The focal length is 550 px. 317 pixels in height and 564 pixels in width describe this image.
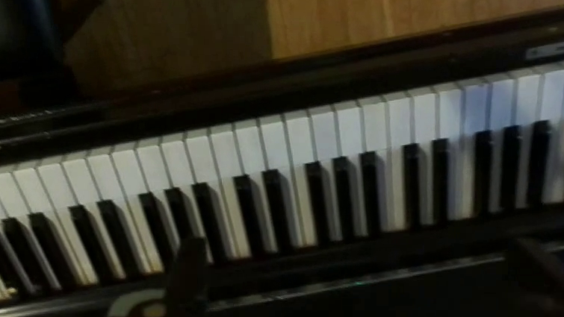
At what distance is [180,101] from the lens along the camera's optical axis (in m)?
0.528

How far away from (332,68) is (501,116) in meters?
0.163

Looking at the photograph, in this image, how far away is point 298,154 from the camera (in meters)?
0.522

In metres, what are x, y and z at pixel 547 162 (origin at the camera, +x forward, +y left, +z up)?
(0.560, -0.261, -0.005)

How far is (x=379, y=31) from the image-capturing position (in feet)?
4.183

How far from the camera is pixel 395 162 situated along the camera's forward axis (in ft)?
1.770

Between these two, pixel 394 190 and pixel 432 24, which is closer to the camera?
pixel 394 190

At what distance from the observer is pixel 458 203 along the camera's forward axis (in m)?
0.571

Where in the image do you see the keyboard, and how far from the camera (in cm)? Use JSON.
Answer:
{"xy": [329, 153], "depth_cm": 52.6}

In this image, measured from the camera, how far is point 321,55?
0.565m

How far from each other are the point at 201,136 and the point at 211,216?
0.088m

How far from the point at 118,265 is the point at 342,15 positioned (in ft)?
2.828

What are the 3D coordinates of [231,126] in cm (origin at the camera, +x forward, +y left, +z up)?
(51.2, 4.8, 3.0)

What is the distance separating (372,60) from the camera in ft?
1.768

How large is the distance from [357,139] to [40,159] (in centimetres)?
30.2

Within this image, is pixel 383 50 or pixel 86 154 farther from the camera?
pixel 383 50

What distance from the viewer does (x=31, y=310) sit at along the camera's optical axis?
1.820 feet

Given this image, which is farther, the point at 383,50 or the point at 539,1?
the point at 539,1
